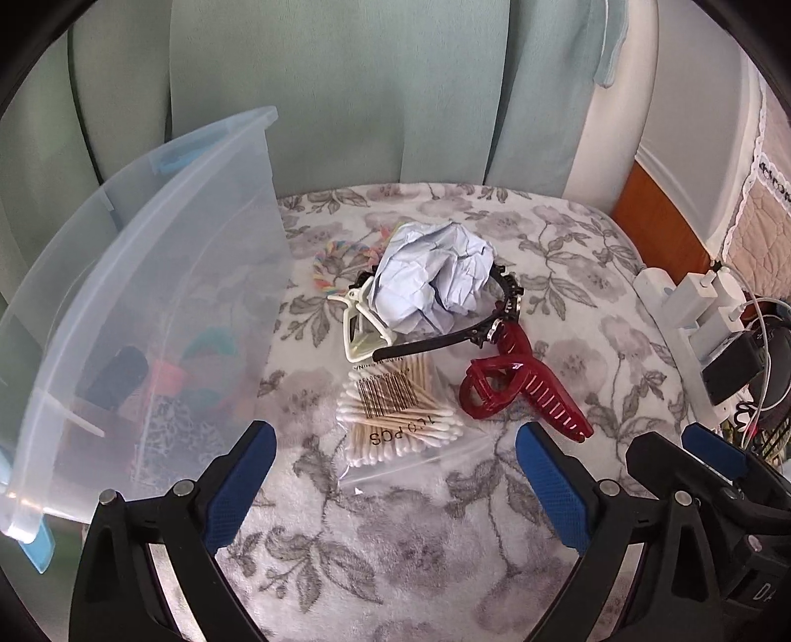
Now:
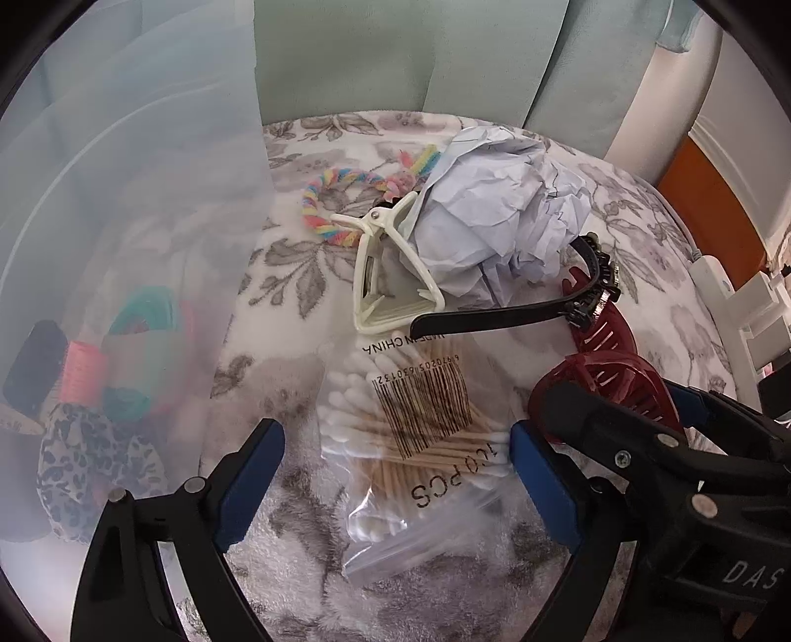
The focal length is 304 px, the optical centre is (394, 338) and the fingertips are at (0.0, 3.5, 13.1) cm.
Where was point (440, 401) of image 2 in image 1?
[395, 392]
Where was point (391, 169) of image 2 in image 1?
[374, 238]
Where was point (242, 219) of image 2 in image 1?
[270, 279]
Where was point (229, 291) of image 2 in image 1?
[267, 331]
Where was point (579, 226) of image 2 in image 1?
[485, 273]
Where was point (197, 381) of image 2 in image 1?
[248, 387]
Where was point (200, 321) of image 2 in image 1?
[248, 349]
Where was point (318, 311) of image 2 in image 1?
[325, 342]
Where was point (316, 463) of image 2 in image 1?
[323, 430]
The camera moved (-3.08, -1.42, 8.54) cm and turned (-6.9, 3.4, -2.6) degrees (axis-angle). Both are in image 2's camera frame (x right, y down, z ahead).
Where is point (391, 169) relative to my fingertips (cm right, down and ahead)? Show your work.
Same point in image 1: (374, 238)
Lens distortion: significant, but it mostly cancels in the depth
With the camera's turn undone = (374, 238) rotated by (6.9, -3.4, 2.6) degrees = (360, 194)
Parallax in x = 360 - 391 = -31 px
Pixels from centre = 360 - 394 = -34 px
Depth = (focal length * move right - pixels from centre * move ahead) / parallax = (304 * (-3.08) - (-34) * 8.54) / (-31) = (-936.32 - (-290.36)) / (-31) = -645.96 / (-31) = 20.8 cm
Right of the camera: about -0.3 cm
Down from the camera: about -13.0 cm
From the fingertips = (right, down, depth) - fingertips = (-0.3, -13.0, 20.8) - (0.0, 3.5, 13.1) = (-0.3, -16.5, 7.7) cm
Between the fingers? no
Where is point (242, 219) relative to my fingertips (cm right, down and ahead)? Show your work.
Same point in image 1: (270, 279)
Lens distortion: too large to triangulate
Estimated depth: about 14.5 cm
Right of the camera: about -8.5 cm
Down from the camera: about -6.7 cm
From the fingertips = (right, down, depth) - fingertips = (-8.5, -6.7, 14.5) - (0.0, 3.5, 13.1) = (-8.5, -10.2, 1.4) cm
Between the fingers? no
